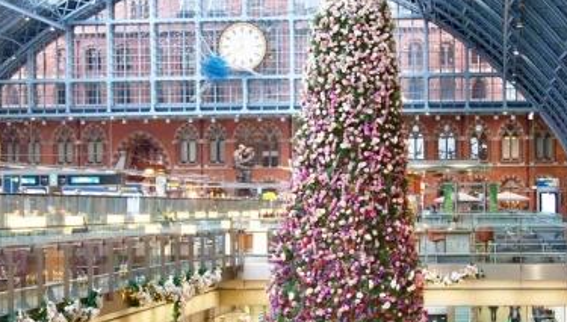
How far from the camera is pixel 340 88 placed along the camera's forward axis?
660 inches

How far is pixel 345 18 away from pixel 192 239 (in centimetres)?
1660

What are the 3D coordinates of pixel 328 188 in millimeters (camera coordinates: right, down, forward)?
(562, 337, 16788)

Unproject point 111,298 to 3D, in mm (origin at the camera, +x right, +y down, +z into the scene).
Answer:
(-3240, 2586, 25473)

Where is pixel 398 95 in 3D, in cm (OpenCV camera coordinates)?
(146, -83, 1722)

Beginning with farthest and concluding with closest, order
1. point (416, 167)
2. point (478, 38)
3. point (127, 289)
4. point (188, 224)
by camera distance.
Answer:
1. point (478, 38)
2. point (416, 167)
3. point (188, 224)
4. point (127, 289)

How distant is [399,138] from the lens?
56.1ft

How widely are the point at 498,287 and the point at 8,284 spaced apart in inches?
928

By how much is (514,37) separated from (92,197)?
36.7 metres

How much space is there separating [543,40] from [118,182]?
751 inches

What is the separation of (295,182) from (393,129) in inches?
55.3

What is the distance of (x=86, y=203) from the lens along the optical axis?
30029 millimetres

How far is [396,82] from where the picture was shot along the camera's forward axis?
17.2 metres

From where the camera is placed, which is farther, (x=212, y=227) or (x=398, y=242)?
(x=212, y=227)

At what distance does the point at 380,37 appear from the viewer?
17.0m

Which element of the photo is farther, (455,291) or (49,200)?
(455,291)

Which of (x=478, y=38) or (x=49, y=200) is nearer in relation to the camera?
(x=49, y=200)

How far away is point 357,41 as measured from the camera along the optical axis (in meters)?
16.9

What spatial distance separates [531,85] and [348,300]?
64557 millimetres

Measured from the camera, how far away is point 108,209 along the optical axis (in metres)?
31.9

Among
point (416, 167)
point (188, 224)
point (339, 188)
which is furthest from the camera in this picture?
point (416, 167)

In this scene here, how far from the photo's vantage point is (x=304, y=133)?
17.1 m

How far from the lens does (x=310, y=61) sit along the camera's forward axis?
17144 millimetres
